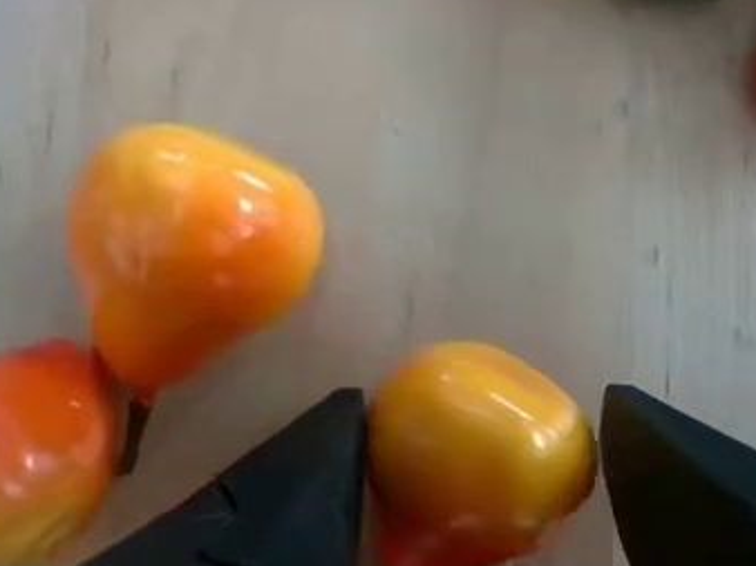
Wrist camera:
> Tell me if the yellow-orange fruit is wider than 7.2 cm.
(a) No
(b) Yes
(a)
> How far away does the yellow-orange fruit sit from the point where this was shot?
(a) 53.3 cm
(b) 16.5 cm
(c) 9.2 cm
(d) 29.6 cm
(c)
